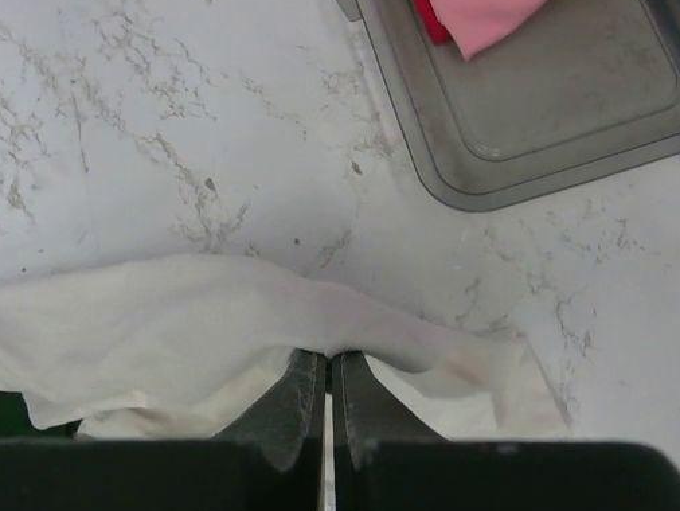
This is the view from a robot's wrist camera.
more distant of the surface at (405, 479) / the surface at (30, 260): surface at (30, 260)
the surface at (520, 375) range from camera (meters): 0.389
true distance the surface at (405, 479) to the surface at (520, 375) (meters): 0.387
